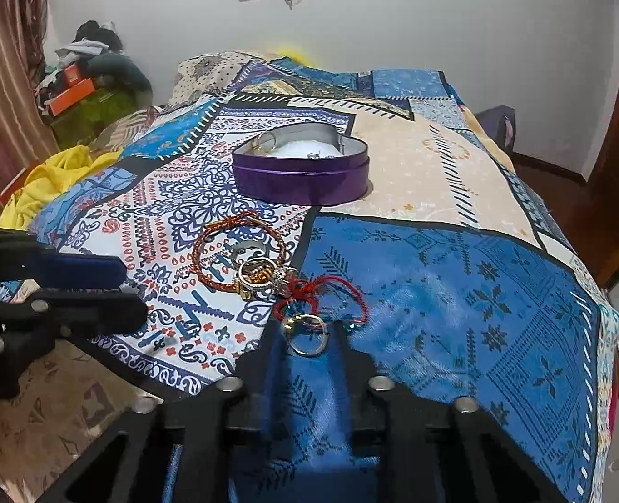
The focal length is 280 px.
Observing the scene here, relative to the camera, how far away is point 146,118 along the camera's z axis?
2.869 ft

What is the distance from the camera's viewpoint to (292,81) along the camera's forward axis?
1.166 feet

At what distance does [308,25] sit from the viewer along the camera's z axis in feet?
3.445

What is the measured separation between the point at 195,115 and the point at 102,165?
1.091 feet

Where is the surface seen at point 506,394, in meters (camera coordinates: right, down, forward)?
(0.083, 0.058, 0.084)

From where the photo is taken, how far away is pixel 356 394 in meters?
0.073

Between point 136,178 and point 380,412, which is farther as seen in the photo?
point 136,178

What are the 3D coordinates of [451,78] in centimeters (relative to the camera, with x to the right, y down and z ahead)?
(74.0, -89.9, 111.7)

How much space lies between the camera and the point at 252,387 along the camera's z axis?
7.6 cm

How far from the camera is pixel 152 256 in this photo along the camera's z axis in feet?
0.502

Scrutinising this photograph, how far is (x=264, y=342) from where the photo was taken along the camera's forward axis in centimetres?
10.3

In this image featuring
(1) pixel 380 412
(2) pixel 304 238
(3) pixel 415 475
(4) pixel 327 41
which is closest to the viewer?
(3) pixel 415 475

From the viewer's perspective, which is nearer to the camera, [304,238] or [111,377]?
[111,377]

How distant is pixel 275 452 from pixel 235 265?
0.101 meters

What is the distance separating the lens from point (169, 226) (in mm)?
173

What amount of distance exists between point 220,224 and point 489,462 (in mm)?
186

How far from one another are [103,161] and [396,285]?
669 millimetres

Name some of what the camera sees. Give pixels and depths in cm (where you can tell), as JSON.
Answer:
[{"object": "red cord", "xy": [311, 287]}, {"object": "patchwork bedspread", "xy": [468, 279], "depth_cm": 12.4}, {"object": "purple heart-shaped tin", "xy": [302, 175], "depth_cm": 17.8}]
